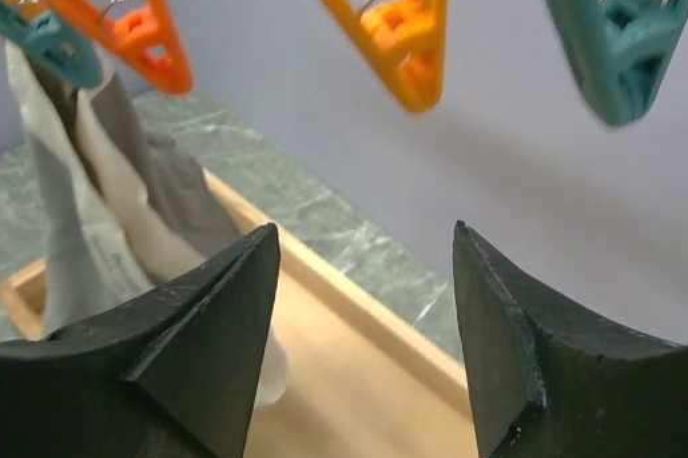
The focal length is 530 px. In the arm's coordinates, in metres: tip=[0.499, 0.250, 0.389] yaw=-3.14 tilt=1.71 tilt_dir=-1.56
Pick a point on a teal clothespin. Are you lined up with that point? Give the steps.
Teal clothespin: at (27, 27)
Where the gripper would land if lowered vertically: below the picture
Error right in the picture ≈ -0.116 m
Error up in the picture ≈ 0.061 m
Picture right, in the arm's axes = (cos(yaw), sin(yaw)) = (cos(-3.14), sin(-3.14)) = (-1.000, -0.002)
Picture up, in the arm's axes = (-sin(yaw), cos(yaw)) = (0.002, -1.000)
Move = error right × picture right + error up × picture up = -0.116 × (-1.000, -0.002) + 0.061 × (0.002, -1.000) = (0.116, -0.061) m
Target = tip + move = (0.499, 0.250) + (0.116, -0.061) = (0.615, 0.189) m
Distance to move = √(0.116² + (-0.061)²) = 0.131 m
Lined up (within 0.02 m)? 0.131 ≥ 0.02, so no
